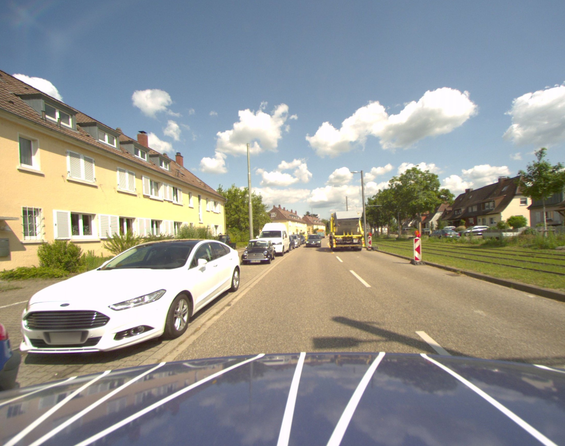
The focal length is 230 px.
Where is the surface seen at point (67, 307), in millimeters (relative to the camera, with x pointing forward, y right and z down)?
(3113, -2640, 1062)

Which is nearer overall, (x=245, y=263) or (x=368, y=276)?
(x=368, y=276)

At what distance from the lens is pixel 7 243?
9.64 metres

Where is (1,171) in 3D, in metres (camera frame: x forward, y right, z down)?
(9.83, -10.32, -1.85)

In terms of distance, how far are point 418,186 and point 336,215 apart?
2058 centimetres

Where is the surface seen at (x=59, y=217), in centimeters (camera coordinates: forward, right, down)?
(1158, -995, -20)

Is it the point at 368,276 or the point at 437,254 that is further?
the point at 437,254

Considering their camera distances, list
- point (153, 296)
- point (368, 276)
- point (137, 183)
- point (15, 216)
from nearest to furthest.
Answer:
1. point (153, 296)
2. point (368, 276)
3. point (15, 216)
4. point (137, 183)

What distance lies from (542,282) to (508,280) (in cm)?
72

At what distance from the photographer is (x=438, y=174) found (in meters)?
32.3

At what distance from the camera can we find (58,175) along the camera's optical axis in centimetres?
1177

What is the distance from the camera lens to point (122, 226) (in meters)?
15.3

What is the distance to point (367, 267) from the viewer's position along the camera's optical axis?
10.6 meters

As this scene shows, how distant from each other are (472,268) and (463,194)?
56.9 m

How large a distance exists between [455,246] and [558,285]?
15.4m

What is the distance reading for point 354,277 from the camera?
26.9ft

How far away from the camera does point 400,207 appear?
144 ft

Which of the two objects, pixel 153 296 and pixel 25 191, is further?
pixel 25 191

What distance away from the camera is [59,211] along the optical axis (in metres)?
11.7

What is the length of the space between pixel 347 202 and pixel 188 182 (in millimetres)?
38444

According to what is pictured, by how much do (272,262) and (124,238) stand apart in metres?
7.79

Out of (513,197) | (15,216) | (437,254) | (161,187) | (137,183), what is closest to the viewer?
(15,216)

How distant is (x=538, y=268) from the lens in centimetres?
813
